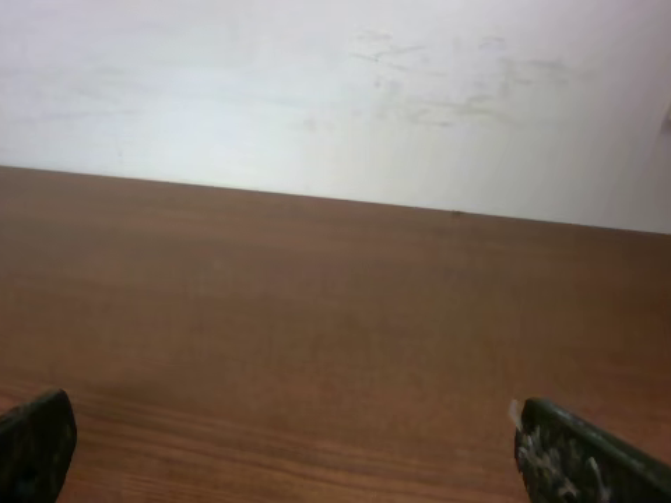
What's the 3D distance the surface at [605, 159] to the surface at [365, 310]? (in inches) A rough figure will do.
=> Roughly 15 inches
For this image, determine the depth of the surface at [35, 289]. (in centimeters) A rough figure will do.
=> Roughly 39 centimeters
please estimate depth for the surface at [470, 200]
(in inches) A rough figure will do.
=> Roughly 24 inches
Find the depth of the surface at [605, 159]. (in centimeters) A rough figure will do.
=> Roughly 58 centimeters
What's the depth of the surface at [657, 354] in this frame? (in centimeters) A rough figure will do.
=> Roughly 40 centimeters
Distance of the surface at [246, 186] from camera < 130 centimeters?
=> Yes
